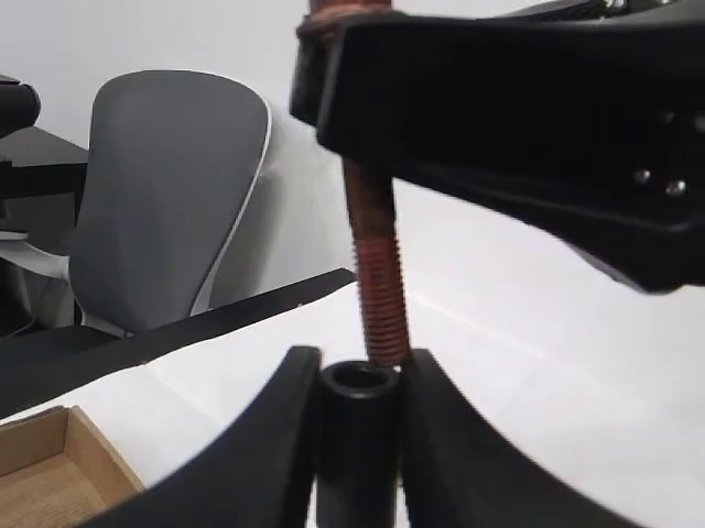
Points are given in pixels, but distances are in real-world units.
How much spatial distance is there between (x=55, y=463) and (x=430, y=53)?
45.9 cm

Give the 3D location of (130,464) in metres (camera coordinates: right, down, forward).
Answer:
(-0.175, 0.177, 0.431)

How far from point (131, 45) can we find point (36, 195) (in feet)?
1.288

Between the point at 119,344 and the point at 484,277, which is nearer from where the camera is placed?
the point at 119,344

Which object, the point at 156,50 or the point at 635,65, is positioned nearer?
the point at 635,65

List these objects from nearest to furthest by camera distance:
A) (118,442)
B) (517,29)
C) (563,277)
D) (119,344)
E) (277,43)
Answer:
1. (517,29)
2. (118,442)
3. (119,344)
4. (563,277)
5. (277,43)

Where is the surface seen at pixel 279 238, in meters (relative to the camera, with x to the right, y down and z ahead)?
(-0.133, -0.004, 0.976)

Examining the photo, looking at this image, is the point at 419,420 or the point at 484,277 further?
the point at 484,277

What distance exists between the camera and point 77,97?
132.3 centimetres

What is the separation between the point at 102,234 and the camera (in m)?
1.063

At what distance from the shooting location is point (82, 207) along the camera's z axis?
1.101m

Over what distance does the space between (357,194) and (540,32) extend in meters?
0.039

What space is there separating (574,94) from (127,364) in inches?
21.91

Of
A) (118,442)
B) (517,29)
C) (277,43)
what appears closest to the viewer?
(517,29)

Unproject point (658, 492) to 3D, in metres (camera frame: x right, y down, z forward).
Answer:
(0.267, 0.221, 0.480)

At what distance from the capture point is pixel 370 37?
81 mm

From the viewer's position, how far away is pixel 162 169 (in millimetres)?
980

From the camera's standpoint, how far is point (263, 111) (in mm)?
885

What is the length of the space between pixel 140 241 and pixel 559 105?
100.0 cm

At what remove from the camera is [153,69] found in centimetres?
105.0

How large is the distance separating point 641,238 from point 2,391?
560mm

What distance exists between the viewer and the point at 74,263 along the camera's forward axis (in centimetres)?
111.5

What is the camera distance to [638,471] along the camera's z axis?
50.4cm
